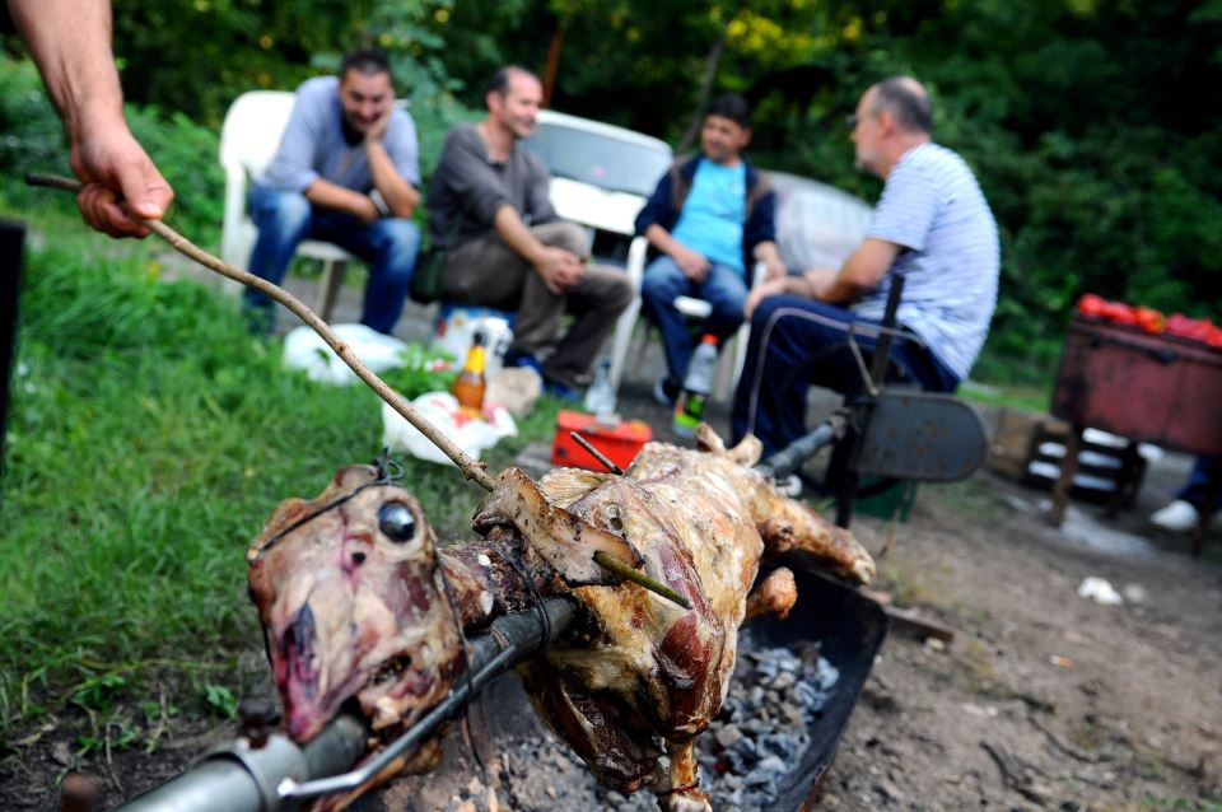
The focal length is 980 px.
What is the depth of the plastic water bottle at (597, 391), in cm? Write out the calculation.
Endpoints: (608, 355), (598, 418)
True size ≈ 38.8 cm
Apparent size = √((608 - 598)² + (418 - 355)²) = 64 px
Depth = focal length · true size / apparent size = 980 · 38.8 / 64 = 594.1 cm
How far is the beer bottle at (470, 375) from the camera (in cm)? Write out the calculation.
Endpoints: (475, 333), (475, 418)
True size ≈ 38.9 cm
Apparent size = 418 - 333 = 85 px
Depth = focal length · true size / apparent size = 980 · 38.9 / 85 = 448.5 cm
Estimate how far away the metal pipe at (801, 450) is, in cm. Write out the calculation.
Endpoints: (764, 477), (848, 421)
True size ≈ 33.6 cm
Apparent size = √((848 - 764)² + (477 - 421)²) = 101 px
Depth = focal length · true size / apparent size = 980 · 33.6 / 101 = 326.0 cm
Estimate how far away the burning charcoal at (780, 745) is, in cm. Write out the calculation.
Endpoints: (759, 738), (800, 752)
True size ≈ 12.4 cm
Apparent size = √((800 - 759)² + (752 - 738)²) = 43 px
Depth = focal length · true size / apparent size = 980 · 12.4 / 43 = 282.6 cm
